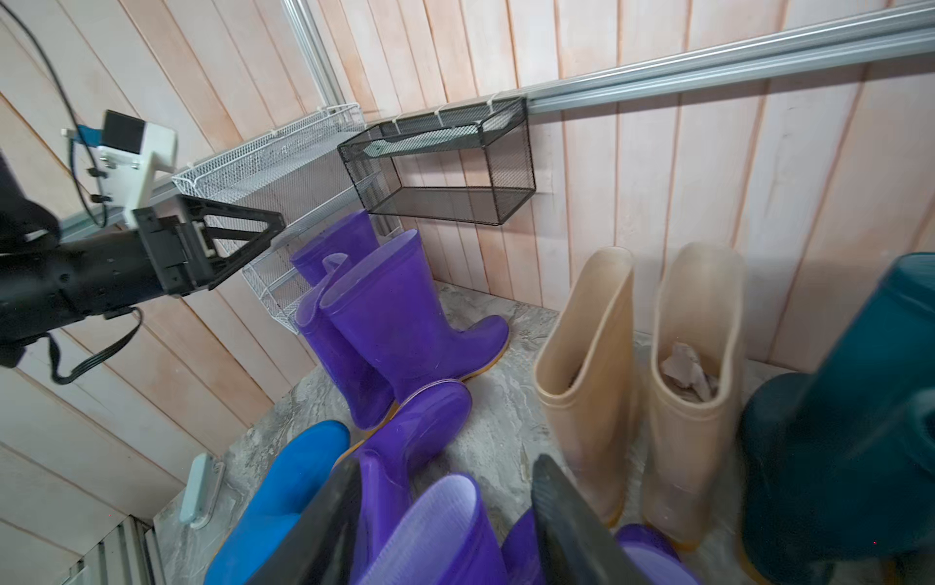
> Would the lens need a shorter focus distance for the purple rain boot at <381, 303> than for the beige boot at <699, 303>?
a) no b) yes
a
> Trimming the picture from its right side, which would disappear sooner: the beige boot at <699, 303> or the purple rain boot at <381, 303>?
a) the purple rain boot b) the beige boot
b
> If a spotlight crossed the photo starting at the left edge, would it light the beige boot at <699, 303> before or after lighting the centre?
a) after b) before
a
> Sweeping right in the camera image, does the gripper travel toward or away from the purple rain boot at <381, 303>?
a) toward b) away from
b
